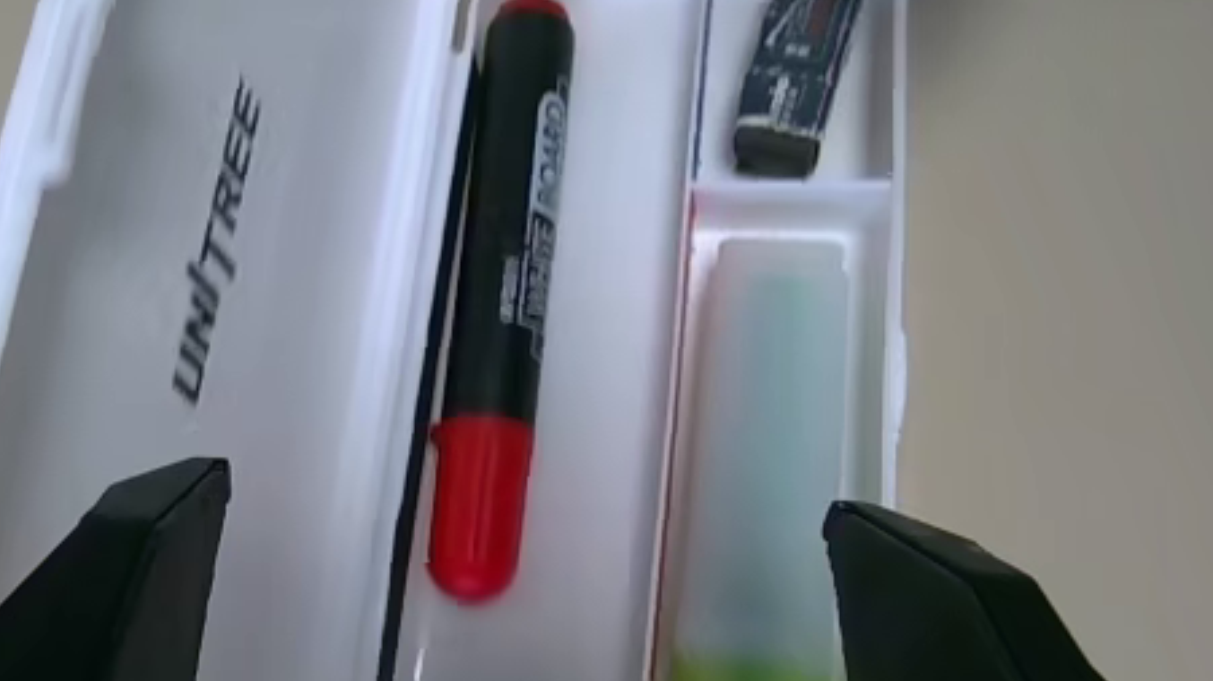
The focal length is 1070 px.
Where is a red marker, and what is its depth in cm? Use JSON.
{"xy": [485, 434], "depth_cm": 19.3}
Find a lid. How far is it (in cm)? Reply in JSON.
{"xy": [216, 262], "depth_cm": 16.4}
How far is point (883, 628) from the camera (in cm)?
10.6
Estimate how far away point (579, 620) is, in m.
0.189
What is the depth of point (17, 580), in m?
0.128
